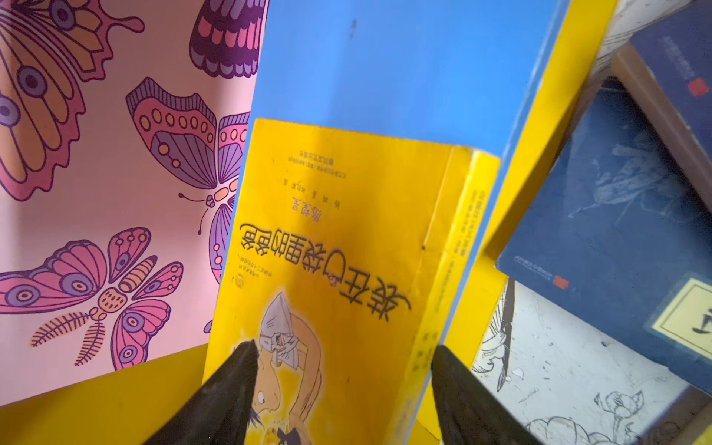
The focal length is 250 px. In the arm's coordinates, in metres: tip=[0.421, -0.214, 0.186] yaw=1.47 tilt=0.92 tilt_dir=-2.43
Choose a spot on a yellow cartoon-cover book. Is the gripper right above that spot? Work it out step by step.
Yellow cartoon-cover book: pixel (359, 210)
Spot straight below the gripper: (344, 359)
Error right in the image: about 0.003 m
Error up in the image: about 0.054 m
Image right, in the arm's axes = (cos(yaw), sin(yaw)) = (cos(1.47), sin(1.47)) = (0.101, 0.995)
Image up, in the arm's axes = (-sin(yaw), cos(yaw)) = (-0.995, 0.101)
Move = error right * image right + error up * image up = 0.003 * (0.101, 0.995) + 0.054 * (-0.995, 0.101) = (-0.053, 0.008) m
Goal = tip + move = (0.421, -0.214) + (-0.053, 0.008) = (0.368, -0.206) m
Length of the move = sqrt((-0.053)^2 + 0.008^2) = 0.054 m
Lined up (within 0.02 m)? 0.054 >= 0.02, so no
